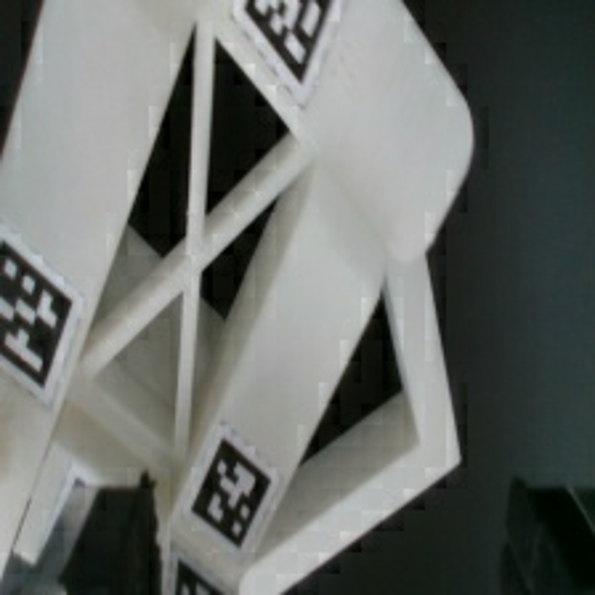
Work out which of the surface at (328,179) and the surface at (346,381) is closer to the camera. Use a full sentence.
Looking at the surface at (328,179) and the surface at (346,381), what sits nearer the lens is the surface at (328,179).
Camera distance of the surface at (65,134)? Use a full sentence.
Along the camera's viewing axis, the surface at (65,134) is 10.8 cm out.
Along the viewing direction, how far away is the surface at (205,272)? Use a full sentence.
Measured from the camera, the surface at (205,272) is 22.9 cm away.
